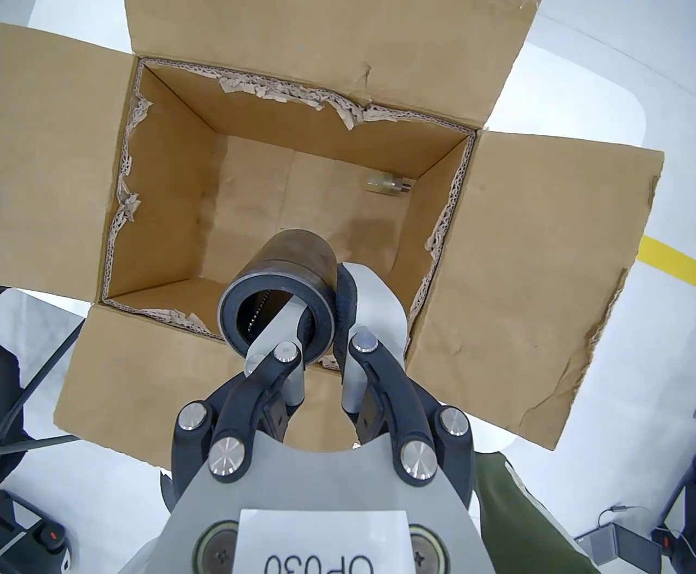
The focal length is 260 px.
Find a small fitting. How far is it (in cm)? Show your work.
Location: (386, 183)
Endpoints: (367, 179), (410, 188)
Size in the image = √((410 − 367)² + (188 − 179)²) = 44 px
Physical size ≈ 6.0 cm
Depth = focal length × physical size ÷ size in the image = 260 × 6.0 ÷ 44 = 35.5 cm
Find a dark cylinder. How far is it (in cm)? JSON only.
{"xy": [288, 267], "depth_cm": 11.0}
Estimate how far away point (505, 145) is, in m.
0.191
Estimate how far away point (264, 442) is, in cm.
6.5
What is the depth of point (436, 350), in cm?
22.3
